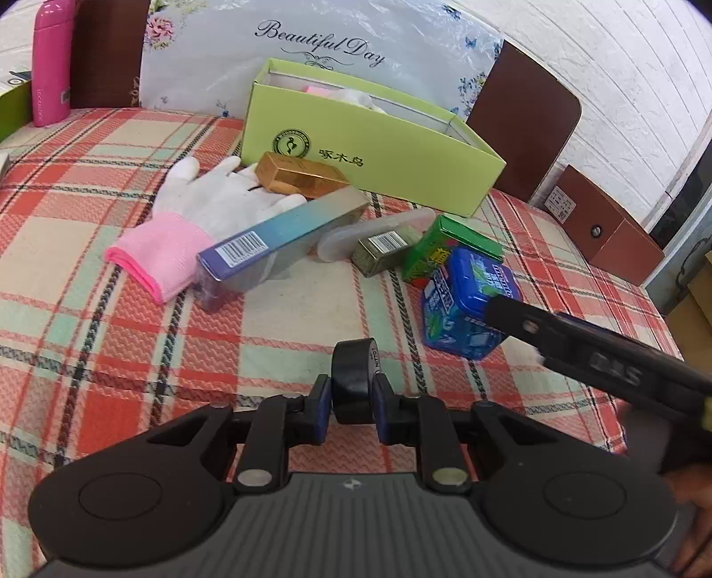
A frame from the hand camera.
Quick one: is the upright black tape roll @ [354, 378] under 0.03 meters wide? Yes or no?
yes

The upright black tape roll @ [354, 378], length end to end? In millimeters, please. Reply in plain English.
Measured along its longest side, the upright black tape roll @ [354, 378] is about 39 millimeters.

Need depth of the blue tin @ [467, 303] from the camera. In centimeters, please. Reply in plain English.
The distance from the camera to the blue tin @ [467, 303] is 19.3 centimeters.

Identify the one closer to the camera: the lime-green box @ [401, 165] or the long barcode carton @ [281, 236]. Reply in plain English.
Weighing the lime-green box @ [401, 165] against the long barcode carton @ [281, 236] for camera distance, the nearer is the long barcode carton.

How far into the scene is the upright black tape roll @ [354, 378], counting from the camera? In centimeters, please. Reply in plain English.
The estimated depth of the upright black tape roll @ [354, 378] from the camera is 13.8 centimeters.

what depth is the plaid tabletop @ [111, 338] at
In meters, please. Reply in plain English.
The plaid tabletop @ [111, 338] lies at roughly 0.150 meters from the camera.

